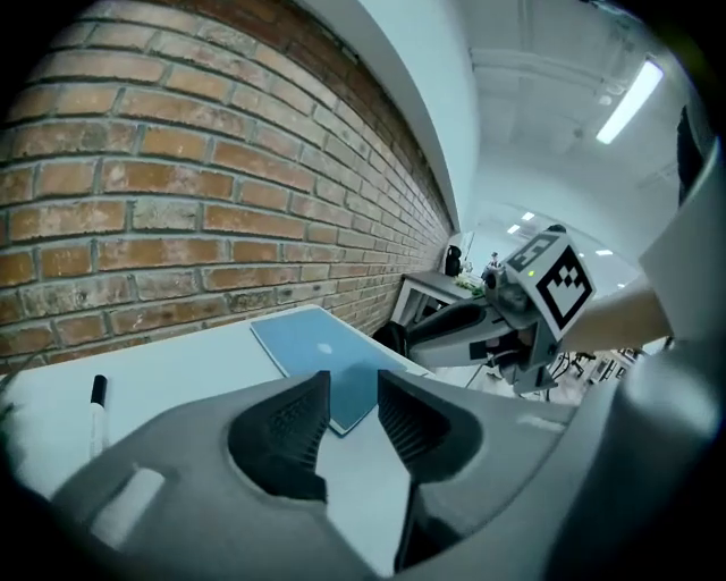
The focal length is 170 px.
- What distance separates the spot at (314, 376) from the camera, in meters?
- 0.098 meters
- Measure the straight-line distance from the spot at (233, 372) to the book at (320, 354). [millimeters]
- 119 millimeters
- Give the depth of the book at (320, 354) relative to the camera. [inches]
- 9.4 inches
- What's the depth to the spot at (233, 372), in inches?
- 6.4 inches
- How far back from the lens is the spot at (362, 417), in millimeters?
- 160 millimeters
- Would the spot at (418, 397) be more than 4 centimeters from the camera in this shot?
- Yes
